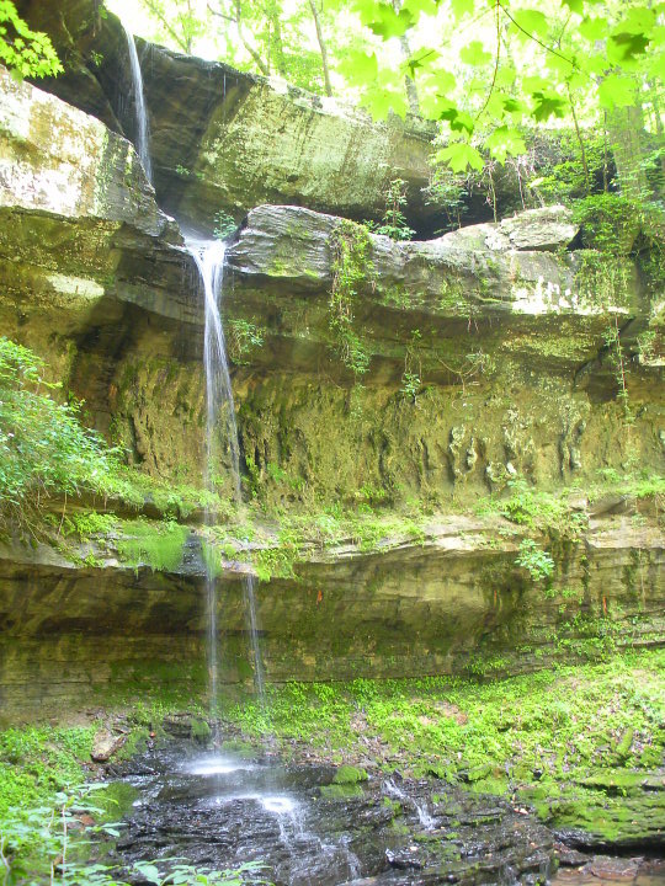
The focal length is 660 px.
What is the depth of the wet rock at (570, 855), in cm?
673.8
